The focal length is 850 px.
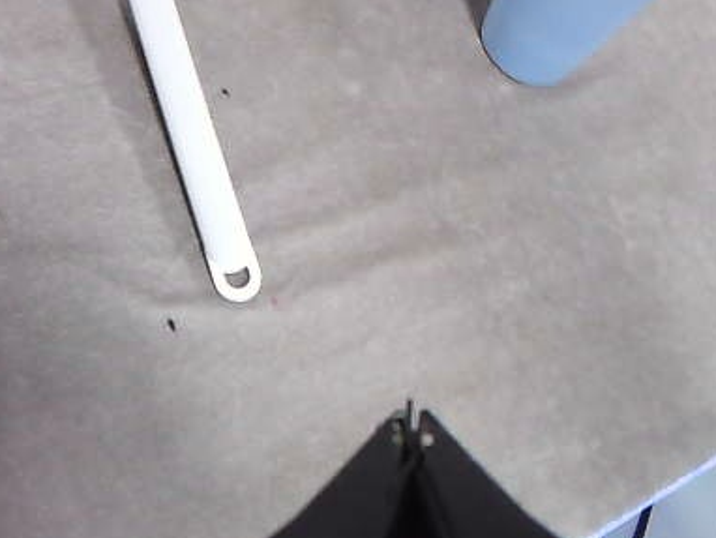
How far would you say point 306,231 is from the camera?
1.255ft

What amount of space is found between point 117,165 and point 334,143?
0.101 m

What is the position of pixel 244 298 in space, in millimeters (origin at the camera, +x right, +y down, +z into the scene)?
(-47, 12, 357)

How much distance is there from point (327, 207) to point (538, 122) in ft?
0.464

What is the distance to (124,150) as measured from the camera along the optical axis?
0.374m

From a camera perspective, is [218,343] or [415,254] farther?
[415,254]

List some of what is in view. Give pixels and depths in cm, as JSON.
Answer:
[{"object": "cup brush", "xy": [171, 81], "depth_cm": 37.5}]

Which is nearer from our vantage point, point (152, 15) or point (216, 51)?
point (152, 15)

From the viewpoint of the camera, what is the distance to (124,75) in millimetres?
391

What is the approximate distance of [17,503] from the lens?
11.80 inches

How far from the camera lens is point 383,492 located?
0.102m

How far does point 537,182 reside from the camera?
439 millimetres

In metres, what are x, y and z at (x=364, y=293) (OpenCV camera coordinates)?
(0.003, 0.011, 0.377)

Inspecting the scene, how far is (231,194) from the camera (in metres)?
0.364

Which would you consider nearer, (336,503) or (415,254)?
(336,503)

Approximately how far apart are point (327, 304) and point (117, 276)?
0.086 meters

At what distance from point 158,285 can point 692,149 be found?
320 millimetres

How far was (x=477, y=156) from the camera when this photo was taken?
1.427 feet
